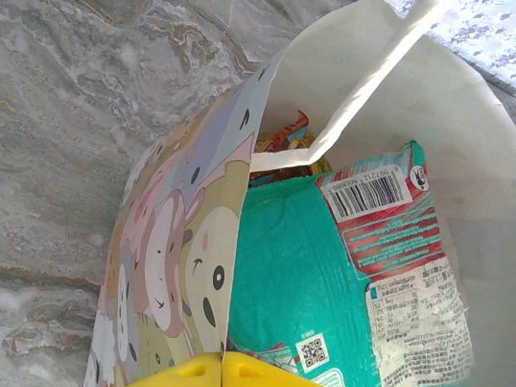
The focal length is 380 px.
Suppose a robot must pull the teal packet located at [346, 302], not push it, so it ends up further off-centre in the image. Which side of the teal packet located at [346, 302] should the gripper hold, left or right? Right.
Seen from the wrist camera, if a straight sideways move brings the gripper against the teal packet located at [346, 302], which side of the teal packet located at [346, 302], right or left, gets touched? Left.
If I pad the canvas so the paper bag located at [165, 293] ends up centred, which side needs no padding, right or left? Right.
